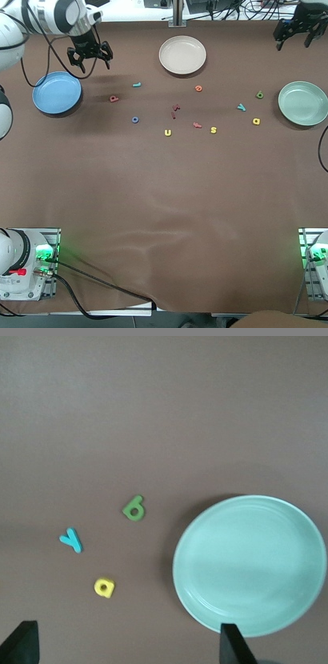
The distance separating the green plate near (251, 564) from the fingertips is 30.0 centimetres.
